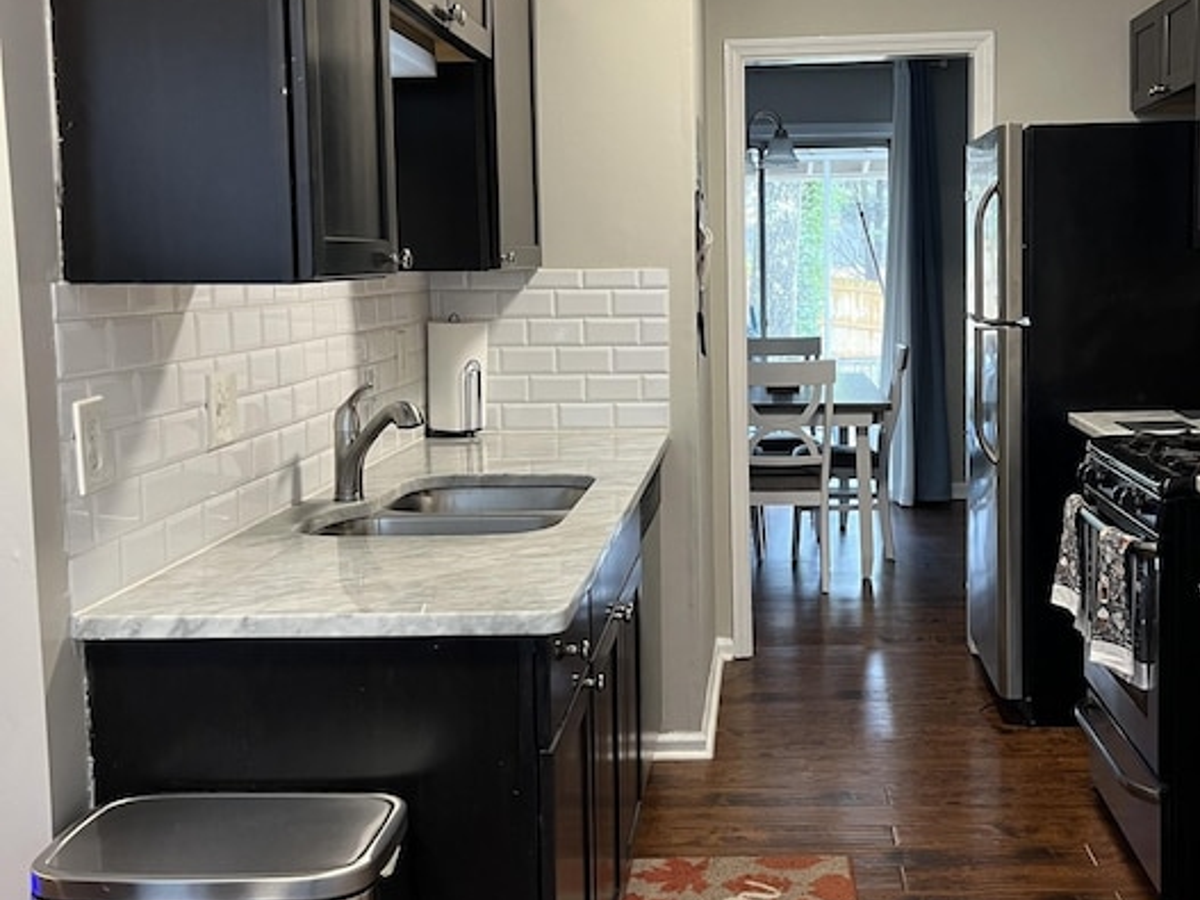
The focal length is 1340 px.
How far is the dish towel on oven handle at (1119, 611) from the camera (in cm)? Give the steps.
Edges: (1084, 509), (1147, 691)
Real size ≈ 43.8 cm
Apparent size = √((1147 − 1084)² + (691 − 509)²) = 193 px
Distance from the camera = focal length × real size ÷ apparent size = 1340 × 43.8 ÷ 193 = 304.1 cm
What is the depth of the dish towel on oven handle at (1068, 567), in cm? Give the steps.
Edges: (1074, 491), (1072, 623)
Real size ≈ 33.8 cm
Apparent size = √((1074 − 1072)² + (623 − 491)²) = 132 px
Distance from the camera = focal length × real size ÷ apparent size = 1340 × 33.8 ÷ 132 = 343.1 cm
